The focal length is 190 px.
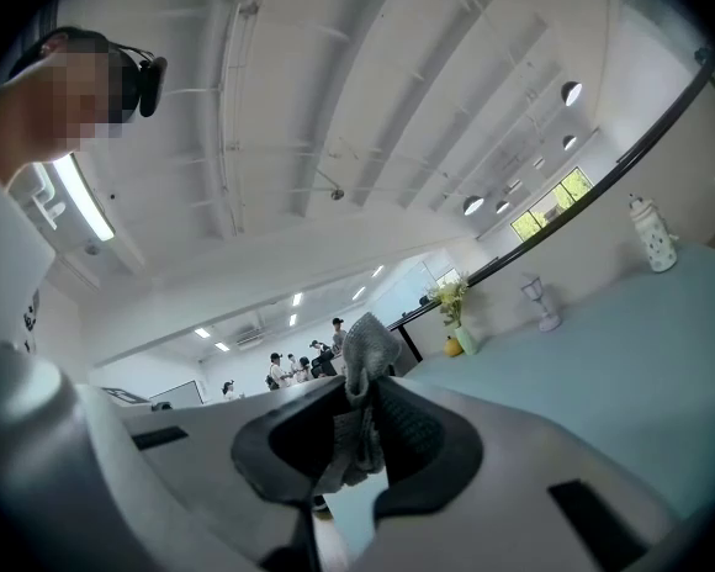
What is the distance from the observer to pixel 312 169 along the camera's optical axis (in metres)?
2.499

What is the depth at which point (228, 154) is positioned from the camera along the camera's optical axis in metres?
1.563

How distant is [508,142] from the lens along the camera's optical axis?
130.99 inches

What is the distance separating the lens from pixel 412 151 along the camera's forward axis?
3.225m

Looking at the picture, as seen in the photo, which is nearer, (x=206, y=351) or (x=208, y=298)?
(x=208, y=298)

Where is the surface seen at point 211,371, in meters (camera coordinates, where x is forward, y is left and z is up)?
(4.124, 4.017, -2.362)

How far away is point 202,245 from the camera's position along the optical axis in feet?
7.932

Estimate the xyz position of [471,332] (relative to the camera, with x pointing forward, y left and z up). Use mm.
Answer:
(758, -520, -214)

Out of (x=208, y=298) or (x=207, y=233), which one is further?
(x=207, y=233)

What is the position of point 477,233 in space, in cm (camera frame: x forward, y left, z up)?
(536.3, -397.4, 172.9)

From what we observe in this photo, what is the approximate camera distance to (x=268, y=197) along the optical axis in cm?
261.9

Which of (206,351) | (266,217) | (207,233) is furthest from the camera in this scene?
(206,351)

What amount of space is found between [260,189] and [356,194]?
206.6 cm

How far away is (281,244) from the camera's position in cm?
293.7

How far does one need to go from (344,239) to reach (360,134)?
6.123 feet

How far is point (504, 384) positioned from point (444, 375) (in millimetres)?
300

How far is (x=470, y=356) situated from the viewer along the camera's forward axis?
0.644 meters

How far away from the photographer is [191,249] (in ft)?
7.628

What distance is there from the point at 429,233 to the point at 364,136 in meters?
2.900

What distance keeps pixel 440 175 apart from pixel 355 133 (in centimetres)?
261.7

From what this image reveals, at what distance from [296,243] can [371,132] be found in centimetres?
229.6

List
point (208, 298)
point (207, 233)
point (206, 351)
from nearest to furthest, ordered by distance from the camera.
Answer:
point (208, 298) < point (207, 233) < point (206, 351)

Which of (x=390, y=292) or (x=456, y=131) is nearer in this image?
(x=456, y=131)
